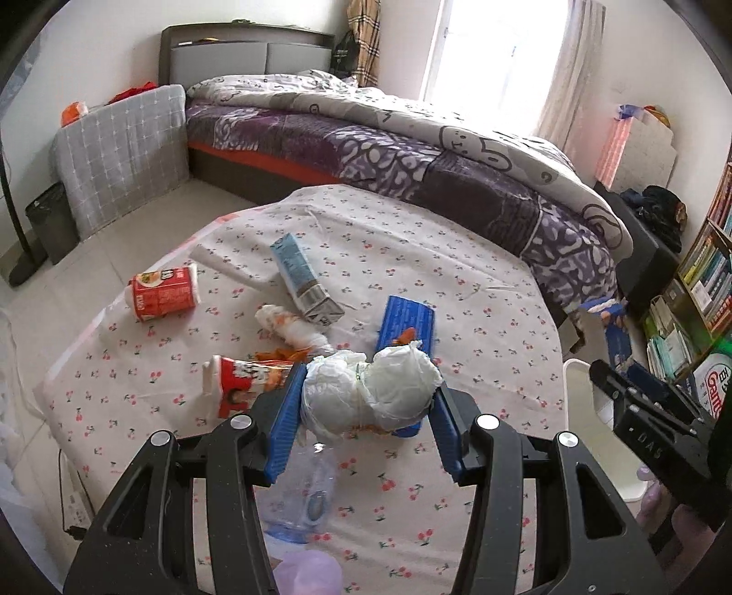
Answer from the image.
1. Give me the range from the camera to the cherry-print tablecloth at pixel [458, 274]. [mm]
419
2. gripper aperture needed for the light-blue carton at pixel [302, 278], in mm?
36
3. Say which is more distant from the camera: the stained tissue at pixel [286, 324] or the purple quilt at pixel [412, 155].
purple quilt
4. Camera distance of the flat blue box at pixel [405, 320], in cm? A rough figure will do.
30
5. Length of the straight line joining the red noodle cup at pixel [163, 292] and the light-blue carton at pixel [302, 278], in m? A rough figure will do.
0.17
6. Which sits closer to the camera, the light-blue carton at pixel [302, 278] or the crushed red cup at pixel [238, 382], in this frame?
crushed red cup
